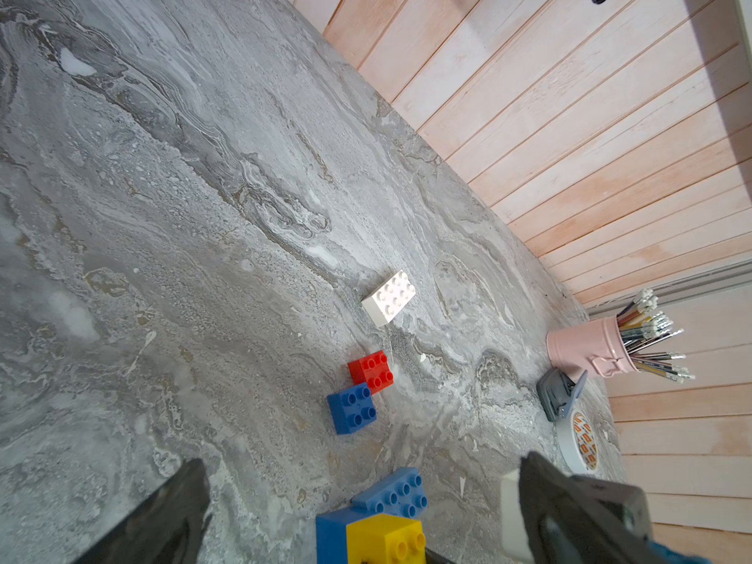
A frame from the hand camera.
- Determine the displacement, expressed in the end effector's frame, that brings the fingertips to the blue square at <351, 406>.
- 0.010 m to the left, 0.110 m down and 0.129 m forward
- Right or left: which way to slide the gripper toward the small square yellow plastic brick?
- Right
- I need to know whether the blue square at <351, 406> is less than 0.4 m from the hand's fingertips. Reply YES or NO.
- YES
